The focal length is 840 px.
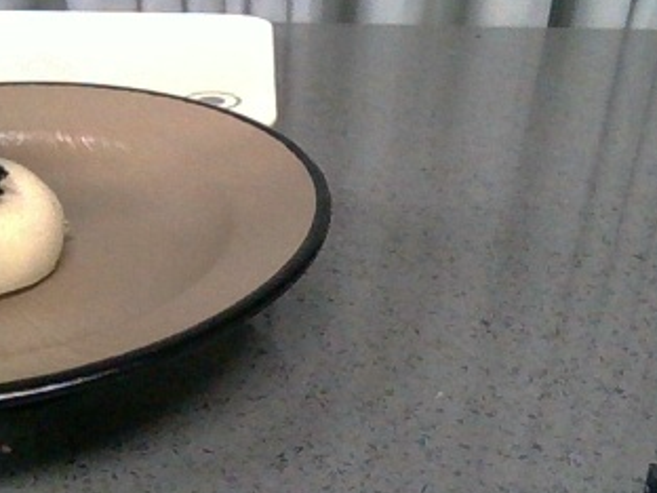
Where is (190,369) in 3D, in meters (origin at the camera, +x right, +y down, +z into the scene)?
(-0.044, 0.039, 0.261)

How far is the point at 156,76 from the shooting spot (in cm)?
54.9

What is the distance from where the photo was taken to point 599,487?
230 mm

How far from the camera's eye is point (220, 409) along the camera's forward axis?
245 millimetres

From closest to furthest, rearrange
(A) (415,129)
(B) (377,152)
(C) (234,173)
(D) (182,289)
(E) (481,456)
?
(E) (481,456) < (D) (182,289) < (C) (234,173) < (B) (377,152) < (A) (415,129)

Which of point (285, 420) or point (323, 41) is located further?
point (323, 41)

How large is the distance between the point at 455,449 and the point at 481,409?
22mm

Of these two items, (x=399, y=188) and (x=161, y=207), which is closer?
(x=161, y=207)

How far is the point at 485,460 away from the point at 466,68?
1.334ft

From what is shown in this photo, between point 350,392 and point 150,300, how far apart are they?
0.224ft

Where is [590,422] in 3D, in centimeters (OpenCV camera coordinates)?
(7.7, 5.2, 25.6)

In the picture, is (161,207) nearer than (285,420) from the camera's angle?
No

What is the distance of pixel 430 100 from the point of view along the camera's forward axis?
53.2 cm

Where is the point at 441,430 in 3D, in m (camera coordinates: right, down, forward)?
(0.032, 0.054, 0.246)

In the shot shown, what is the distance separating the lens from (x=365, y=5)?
731 millimetres

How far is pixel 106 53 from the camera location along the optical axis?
0.587 m

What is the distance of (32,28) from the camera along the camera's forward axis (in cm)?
63.3

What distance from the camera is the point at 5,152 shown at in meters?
0.334

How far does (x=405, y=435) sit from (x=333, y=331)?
0.187ft

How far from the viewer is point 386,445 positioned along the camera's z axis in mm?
238

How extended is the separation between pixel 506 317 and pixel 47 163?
0.617ft

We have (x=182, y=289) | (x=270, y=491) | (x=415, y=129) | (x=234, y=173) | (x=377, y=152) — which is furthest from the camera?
(x=415, y=129)
